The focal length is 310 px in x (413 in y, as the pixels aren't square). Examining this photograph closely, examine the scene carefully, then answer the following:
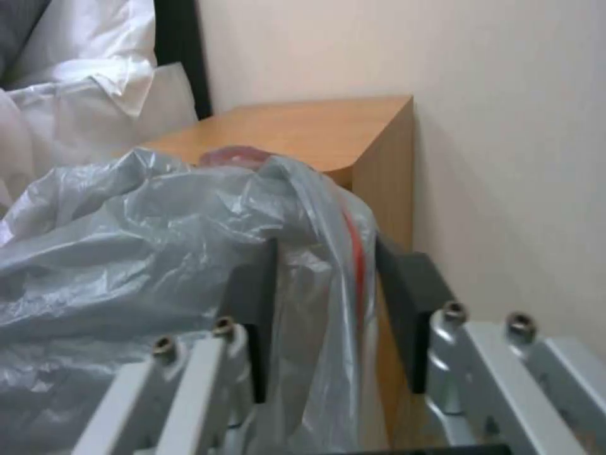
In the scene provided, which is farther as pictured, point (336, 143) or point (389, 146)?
point (389, 146)

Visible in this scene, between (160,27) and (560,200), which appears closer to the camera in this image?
(560,200)

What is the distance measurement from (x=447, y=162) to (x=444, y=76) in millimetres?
113

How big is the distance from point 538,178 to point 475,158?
9.7cm

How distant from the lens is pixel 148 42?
61.3 centimetres

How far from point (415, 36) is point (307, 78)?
21.6cm

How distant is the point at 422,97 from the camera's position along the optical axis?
0.544 metres

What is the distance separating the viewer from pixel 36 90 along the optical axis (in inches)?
18.02

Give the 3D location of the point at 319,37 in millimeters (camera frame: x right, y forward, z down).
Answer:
(32, 595, -280)

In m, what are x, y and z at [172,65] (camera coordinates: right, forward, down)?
(-0.288, 0.675, -0.272)

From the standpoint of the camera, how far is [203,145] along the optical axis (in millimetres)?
436

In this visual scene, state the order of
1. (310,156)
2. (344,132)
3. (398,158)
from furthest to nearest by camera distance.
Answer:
(398,158)
(344,132)
(310,156)

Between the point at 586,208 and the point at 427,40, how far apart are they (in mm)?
324

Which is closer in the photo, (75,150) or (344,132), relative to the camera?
(344,132)

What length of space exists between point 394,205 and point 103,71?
0.531m

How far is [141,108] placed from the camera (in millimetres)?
568

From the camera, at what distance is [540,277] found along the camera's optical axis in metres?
0.546

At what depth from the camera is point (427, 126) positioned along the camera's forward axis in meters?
0.556

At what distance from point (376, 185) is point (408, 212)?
230 millimetres

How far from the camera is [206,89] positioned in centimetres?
75.0

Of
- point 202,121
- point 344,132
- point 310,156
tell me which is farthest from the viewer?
point 202,121

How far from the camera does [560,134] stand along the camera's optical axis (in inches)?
18.50

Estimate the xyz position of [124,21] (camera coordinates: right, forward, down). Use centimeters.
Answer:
(-34.7, 59.0, -30.3)
